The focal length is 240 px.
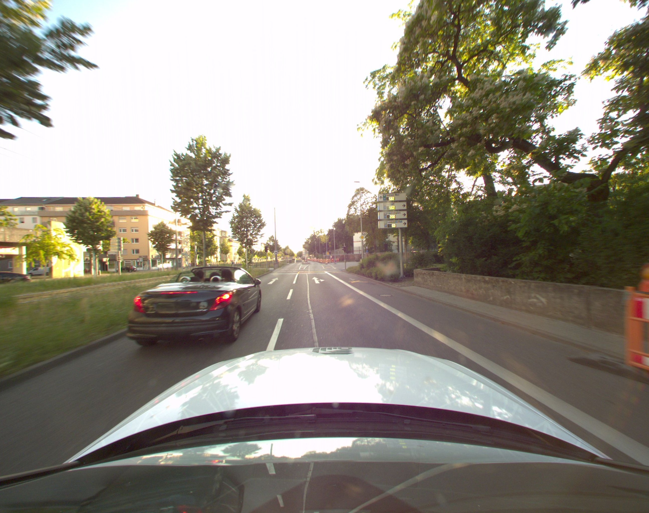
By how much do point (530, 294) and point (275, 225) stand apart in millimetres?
37120

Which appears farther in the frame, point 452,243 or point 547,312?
point 452,243

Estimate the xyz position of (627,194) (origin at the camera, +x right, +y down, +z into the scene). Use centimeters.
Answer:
(639, -129, 519)

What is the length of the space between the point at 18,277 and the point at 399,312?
71.1ft

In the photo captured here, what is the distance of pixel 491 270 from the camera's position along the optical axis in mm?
8565

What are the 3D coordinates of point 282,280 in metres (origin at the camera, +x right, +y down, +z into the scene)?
(-3.30, 1.77, 17.27)

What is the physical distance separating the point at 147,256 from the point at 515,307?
75.5m

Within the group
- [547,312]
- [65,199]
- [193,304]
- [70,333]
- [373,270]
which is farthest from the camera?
[65,199]

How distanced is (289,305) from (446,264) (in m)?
7.12

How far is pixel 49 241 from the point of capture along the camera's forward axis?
29563mm

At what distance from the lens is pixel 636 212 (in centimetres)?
509

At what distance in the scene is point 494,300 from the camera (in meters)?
6.87

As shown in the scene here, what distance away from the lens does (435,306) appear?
733 cm

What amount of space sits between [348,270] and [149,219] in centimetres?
6279

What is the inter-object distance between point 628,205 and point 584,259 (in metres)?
1.47

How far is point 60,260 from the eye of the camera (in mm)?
30981

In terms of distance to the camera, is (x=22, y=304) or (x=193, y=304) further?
(x=22, y=304)

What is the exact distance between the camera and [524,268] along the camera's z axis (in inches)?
287

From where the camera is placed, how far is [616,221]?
5348mm

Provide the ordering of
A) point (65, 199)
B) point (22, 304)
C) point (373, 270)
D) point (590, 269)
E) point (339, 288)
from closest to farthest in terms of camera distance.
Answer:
1. point (590, 269)
2. point (22, 304)
3. point (339, 288)
4. point (373, 270)
5. point (65, 199)

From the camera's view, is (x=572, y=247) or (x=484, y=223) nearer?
(x=572, y=247)

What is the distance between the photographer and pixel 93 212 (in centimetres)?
2034

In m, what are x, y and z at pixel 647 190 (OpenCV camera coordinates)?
(6.99, -1.39, 5.33)
